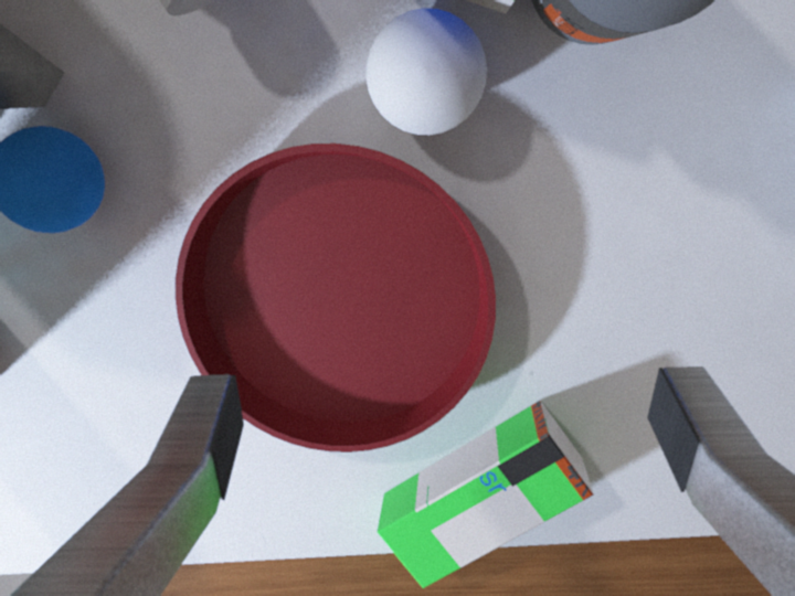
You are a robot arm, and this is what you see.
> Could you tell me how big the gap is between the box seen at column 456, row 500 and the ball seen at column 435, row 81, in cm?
approx. 11.3 centimeters
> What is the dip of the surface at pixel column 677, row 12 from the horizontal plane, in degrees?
approx. 64°
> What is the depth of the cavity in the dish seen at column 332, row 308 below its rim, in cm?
approx. 1.6 centimeters
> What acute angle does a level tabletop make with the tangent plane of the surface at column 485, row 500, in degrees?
approx. 0°
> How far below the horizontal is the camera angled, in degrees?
approx. 72°
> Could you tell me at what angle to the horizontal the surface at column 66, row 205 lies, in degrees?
approx. 51°
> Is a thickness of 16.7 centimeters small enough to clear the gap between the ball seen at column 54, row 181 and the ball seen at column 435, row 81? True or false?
false
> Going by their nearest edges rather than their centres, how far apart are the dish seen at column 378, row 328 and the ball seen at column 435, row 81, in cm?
approx. 0.9 centimeters
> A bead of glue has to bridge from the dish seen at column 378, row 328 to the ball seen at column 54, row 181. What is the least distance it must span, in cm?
approx. 3.4 centimeters
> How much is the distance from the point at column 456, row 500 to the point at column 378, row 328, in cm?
approx. 7.2 centimeters
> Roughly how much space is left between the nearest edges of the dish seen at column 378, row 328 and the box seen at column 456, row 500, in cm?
approx. 2.3 centimeters
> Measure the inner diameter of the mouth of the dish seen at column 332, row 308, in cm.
approx. 11.2 centimeters
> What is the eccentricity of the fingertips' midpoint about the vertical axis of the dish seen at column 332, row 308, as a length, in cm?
approx. 4.4 centimeters
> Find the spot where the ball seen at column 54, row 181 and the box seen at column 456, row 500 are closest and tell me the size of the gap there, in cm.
approx. 16.0 centimeters
